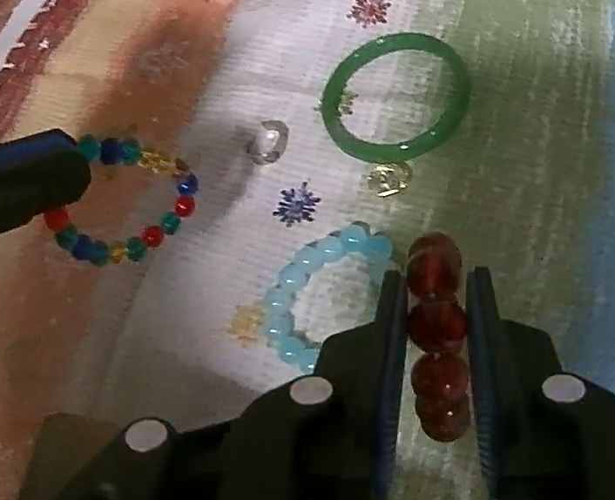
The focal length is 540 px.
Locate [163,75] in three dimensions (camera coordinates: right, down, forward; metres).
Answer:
(-0.096, -0.105, 0.320)

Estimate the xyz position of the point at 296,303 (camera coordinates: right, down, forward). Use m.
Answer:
(-0.005, 0.023, 0.234)

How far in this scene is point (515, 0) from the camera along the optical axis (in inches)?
9.56

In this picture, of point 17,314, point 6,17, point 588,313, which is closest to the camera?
point 588,313

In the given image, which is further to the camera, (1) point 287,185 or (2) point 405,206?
(1) point 287,185

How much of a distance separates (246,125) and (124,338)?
5.04 inches

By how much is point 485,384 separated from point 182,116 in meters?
0.256

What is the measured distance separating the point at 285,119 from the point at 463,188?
10.1 centimetres

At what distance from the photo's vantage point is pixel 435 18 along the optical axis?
10.12 inches

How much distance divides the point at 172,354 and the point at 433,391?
0.525 feet

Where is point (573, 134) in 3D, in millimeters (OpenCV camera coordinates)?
(116, -49, 209)

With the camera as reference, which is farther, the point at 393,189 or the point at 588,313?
the point at 393,189

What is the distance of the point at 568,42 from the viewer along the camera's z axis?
0.733 ft

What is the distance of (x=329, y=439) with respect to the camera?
0.262 ft

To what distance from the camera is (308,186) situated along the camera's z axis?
251 millimetres

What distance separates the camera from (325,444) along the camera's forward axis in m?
0.079

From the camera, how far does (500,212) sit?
212 millimetres

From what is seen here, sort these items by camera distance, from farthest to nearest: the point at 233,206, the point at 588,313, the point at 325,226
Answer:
1. the point at 233,206
2. the point at 325,226
3. the point at 588,313

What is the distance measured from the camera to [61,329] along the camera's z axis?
0.904 ft

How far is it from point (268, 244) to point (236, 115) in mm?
80

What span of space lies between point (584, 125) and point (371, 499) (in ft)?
0.650

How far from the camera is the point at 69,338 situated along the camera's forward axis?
27.1cm

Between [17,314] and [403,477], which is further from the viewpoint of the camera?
[17,314]
